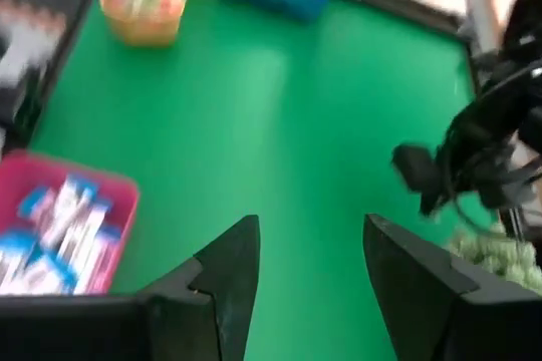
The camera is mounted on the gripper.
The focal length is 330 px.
| the pink tray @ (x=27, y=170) lateral offset from jaws | Left 264 mm |
| fingertip plane to the pink tray | 207 mm |
